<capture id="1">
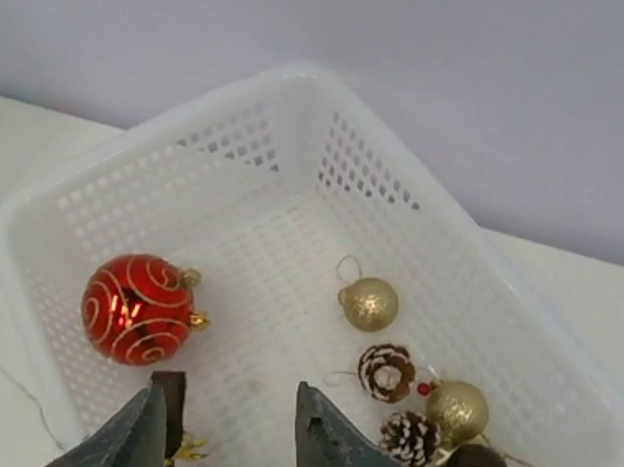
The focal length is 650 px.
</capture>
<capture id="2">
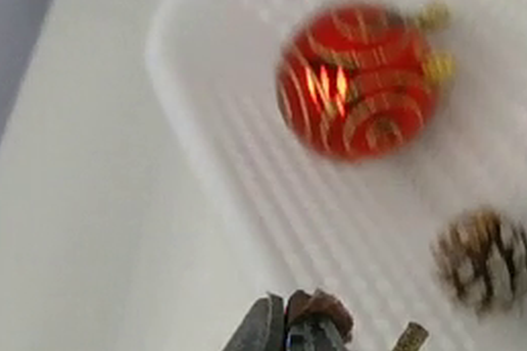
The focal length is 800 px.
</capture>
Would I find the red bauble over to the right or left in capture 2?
right
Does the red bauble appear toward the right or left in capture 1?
left
